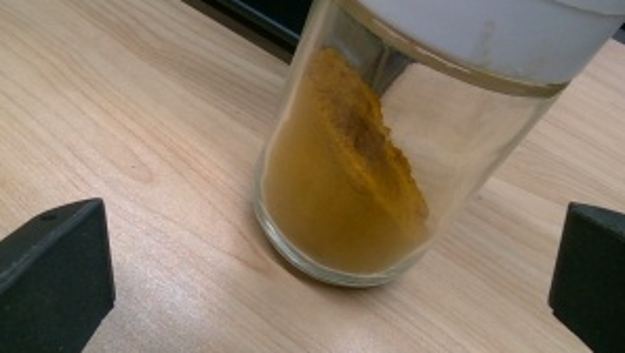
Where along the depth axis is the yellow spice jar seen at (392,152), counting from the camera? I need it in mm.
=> 74 millimetres
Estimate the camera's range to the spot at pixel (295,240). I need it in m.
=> 0.094 metres
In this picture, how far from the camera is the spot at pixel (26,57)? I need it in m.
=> 0.121 metres
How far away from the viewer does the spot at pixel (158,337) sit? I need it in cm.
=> 8.0 centimetres
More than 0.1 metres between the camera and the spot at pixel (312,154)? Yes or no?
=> No
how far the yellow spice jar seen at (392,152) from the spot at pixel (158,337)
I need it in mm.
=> 52 millimetres
